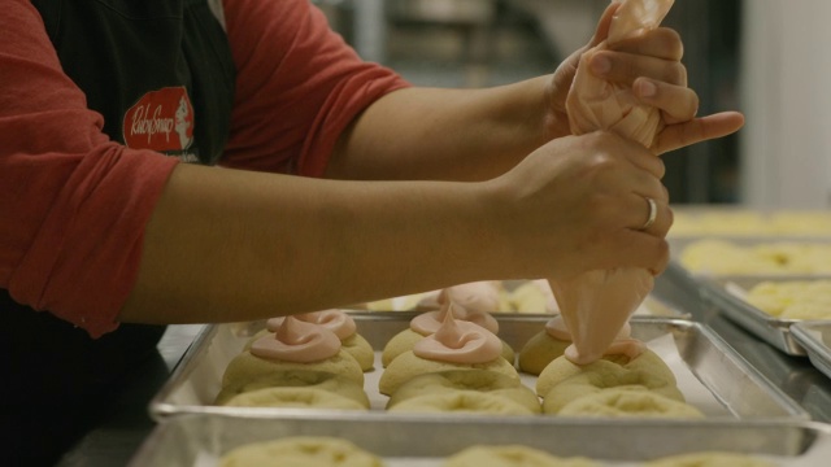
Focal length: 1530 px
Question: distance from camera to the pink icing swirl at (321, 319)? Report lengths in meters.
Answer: about 1.177 m

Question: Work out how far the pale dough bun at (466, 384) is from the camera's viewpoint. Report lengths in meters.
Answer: about 1.056 m

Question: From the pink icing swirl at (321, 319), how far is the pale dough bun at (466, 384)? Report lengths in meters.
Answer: about 0.167 m

